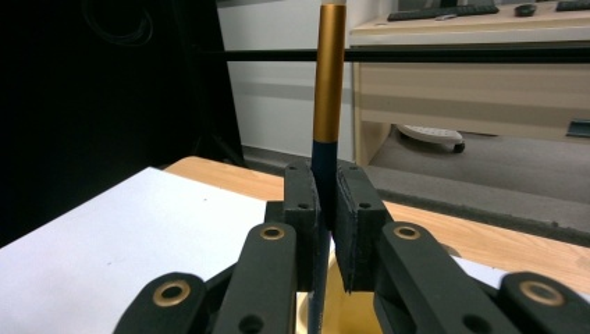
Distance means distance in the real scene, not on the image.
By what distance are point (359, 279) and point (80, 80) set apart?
1296mm

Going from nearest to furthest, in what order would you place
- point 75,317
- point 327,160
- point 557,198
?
point 327,160, point 75,317, point 557,198

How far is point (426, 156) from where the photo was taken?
5.545ft

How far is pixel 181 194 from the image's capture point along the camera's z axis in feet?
1.699

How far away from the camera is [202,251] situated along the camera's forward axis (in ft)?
1.274

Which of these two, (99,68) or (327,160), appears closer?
(327,160)

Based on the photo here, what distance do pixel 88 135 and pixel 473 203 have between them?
5.183 ft

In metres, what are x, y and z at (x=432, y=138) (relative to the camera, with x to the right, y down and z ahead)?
(0.767, -0.157, 1.682)

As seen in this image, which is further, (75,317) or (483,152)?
(483,152)

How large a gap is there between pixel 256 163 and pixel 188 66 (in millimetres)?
662

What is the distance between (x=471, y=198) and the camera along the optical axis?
1.334 metres

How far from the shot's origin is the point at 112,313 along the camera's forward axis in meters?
0.320

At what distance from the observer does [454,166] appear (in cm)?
157.5

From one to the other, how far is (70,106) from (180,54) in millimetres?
482

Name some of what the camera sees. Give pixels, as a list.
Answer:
- slim gold-and-dark stick (327, 91)

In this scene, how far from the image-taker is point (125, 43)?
1.168 meters

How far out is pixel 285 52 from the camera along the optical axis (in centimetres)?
115.1

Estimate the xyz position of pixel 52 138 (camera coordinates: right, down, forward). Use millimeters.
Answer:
(-829, -97, 1027)
